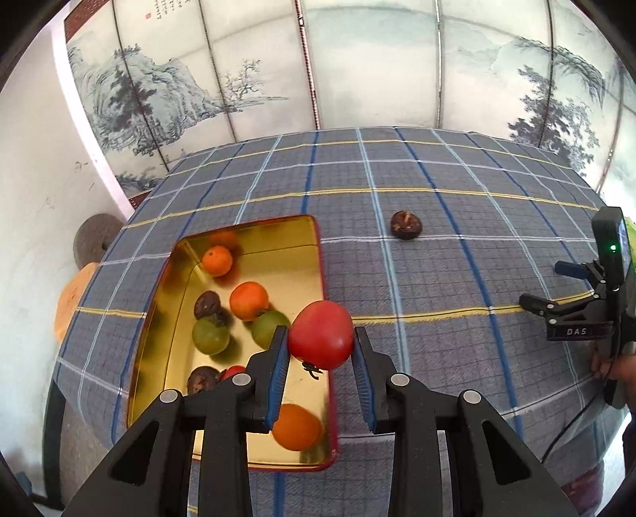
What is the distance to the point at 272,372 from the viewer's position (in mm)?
80

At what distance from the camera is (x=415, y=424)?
5.3cm

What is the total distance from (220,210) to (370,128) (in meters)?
0.445

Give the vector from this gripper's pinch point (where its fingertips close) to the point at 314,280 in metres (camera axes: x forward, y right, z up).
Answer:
(0.131, -0.005, 0.022)

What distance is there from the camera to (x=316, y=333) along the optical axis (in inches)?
3.96

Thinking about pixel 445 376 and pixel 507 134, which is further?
pixel 507 134

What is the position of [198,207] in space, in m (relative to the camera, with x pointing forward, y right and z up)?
(0.405, -0.223, 0.114)

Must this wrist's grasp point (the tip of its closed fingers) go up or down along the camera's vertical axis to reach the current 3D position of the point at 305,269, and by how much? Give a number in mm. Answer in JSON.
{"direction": "up", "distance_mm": 34}

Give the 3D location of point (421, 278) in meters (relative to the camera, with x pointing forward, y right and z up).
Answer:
(0.246, 0.110, -0.010)

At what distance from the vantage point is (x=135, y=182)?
4.037 ft

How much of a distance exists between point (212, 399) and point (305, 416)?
11.4 cm

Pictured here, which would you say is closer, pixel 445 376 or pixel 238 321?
pixel 445 376

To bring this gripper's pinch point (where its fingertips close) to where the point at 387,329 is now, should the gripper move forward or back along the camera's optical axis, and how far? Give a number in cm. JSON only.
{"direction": "forward", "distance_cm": 8.5}

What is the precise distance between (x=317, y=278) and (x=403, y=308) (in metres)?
0.097

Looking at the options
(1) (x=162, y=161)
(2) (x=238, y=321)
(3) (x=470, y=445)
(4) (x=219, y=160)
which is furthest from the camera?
(1) (x=162, y=161)

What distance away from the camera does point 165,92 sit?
2.673 feet

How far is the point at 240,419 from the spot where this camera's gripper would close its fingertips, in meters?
0.076

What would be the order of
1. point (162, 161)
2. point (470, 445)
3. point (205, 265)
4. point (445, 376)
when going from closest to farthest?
point (470, 445)
point (445, 376)
point (205, 265)
point (162, 161)

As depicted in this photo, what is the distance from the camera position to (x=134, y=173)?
46.21 inches

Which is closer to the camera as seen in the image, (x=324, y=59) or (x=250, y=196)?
(x=250, y=196)

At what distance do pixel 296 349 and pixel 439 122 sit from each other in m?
1.051

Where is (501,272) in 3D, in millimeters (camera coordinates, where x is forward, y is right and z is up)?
(233, 218, -4)

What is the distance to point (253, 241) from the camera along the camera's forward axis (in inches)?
11.12

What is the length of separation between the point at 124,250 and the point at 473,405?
533 mm

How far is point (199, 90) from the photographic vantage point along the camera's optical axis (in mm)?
850

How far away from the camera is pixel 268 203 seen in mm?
373

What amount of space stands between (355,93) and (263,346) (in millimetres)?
921
